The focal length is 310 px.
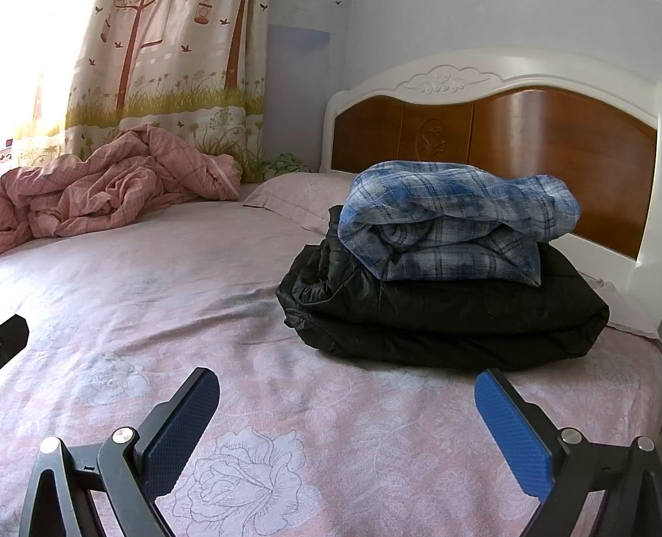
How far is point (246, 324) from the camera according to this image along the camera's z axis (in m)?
0.288

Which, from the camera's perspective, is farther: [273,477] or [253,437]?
[253,437]

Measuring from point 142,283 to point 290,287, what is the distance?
24.6 cm

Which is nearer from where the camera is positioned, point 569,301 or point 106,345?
point 569,301

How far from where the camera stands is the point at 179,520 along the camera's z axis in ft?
0.310

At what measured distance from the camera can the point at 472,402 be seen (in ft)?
0.607

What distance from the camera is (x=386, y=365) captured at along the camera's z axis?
0.227 meters

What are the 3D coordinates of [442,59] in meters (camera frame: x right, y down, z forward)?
(0.333, -0.652, 0.741)

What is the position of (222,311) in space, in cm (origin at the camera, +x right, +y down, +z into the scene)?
(-11.2, 4.4, 30.2)

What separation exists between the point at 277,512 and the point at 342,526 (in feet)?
0.102

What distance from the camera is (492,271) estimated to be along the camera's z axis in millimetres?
205

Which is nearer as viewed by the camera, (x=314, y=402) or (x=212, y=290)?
(x=314, y=402)

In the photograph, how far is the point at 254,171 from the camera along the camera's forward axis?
1229 millimetres

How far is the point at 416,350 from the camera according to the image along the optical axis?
0.216m

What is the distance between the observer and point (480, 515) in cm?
10.2

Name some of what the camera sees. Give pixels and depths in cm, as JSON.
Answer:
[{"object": "folded coat", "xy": [443, 317], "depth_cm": 20.4}, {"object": "bed", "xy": [159, 294], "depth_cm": 33.5}]

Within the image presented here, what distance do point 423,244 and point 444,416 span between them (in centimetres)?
12.3

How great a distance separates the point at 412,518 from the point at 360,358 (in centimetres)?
13.5
